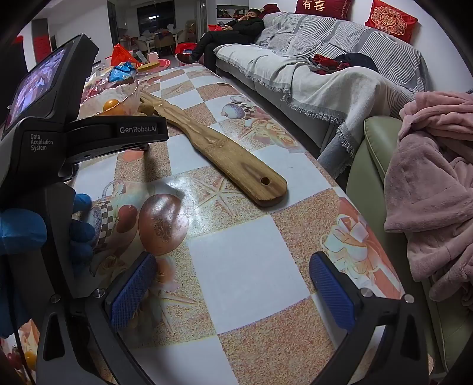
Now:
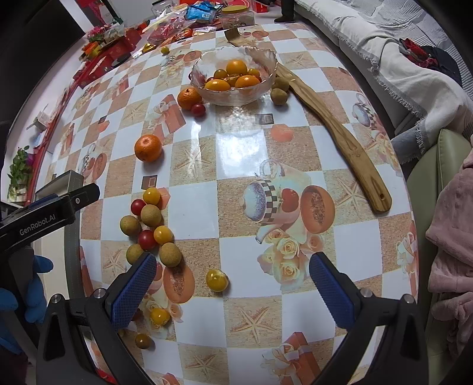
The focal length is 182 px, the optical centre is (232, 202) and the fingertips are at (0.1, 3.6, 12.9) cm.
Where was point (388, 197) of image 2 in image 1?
[277, 179]
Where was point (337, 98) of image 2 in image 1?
[205, 107]
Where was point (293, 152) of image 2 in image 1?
[141, 166]
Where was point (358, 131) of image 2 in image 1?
[227, 126]
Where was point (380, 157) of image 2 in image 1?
[260, 141]
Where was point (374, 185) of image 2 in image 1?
[248, 171]
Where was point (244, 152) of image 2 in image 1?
[95, 180]
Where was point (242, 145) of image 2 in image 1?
[95, 174]
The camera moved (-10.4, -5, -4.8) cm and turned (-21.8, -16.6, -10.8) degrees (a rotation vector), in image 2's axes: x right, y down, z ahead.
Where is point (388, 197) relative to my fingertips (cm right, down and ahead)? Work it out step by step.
In image 1: (277, 179)
Lens distortion: noticeable, but triangulation still works here
With the camera's turn undone = (277, 179) rotated by (21.8, 16.6, 10.8) degrees = (363, 110)
Disparity in y = 110 - 197 = -87 px
Pixels from centre = 110 - 202 = -92 px
Depth = (focal length × move down - pixels from centre × move ahead) / disparity = (182 × (-5) - (-92) × (-4.8)) / (-87) = (-910 - 441.6) / (-87) = -1351.6 / (-87) = 15.5 cm
Right of the camera ≈ 18.3 cm
Down from the camera ≈ -0.6 cm
From the fingertips = (right, down, depth) - fingertips = (18.3, -0.6, 15.5) - (0.1, 3.6, 12.9) = (18.2, -4.2, 2.6) cm
Between the fingers? no
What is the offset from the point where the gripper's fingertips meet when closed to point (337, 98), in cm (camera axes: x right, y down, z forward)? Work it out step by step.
In image 1: (205, 107)
Lens distortion: too large to triangulate
Depth ≈ 20.7 cm
Right of the camera ≈ 15.8 cm
Down from the camera ≈ -15.5 cm
From the fingertips = (right, down, depth) - fingertips = (15.8, -15.5, 20.7) - (0.1, 3.6, 12.9) = (15.7, -19.1, 7.8) cm
Between the fingers? no
